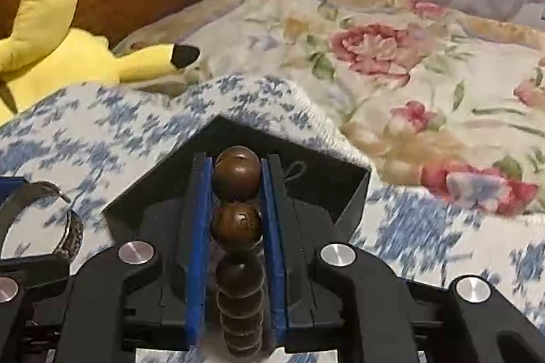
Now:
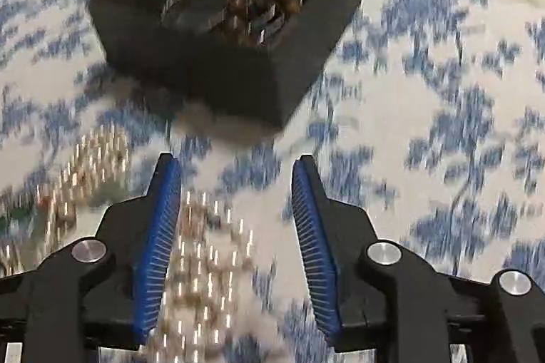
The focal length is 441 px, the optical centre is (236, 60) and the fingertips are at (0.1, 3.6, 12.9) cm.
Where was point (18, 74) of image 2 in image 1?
[31, 236]
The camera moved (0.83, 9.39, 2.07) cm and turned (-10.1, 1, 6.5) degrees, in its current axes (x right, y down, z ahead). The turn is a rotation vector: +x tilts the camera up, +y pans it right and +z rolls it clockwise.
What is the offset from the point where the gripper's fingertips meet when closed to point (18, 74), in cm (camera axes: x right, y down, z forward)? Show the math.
Match in image 1: (31, 236)
Lens distortion: too large to triangulate
Depth by eye ~ 30.6 cm
Right of the camera ~ -16.5 cm
Down from the camera ~ 1.1 cm
Offset = (right, down, depth) - fingertips = (-16.5, 1.1, 30.6) - (0.1, 3.6, 12.9) = (-16.6, -2.5, 17.7) cm
Would closing now pinch that exact spot? no
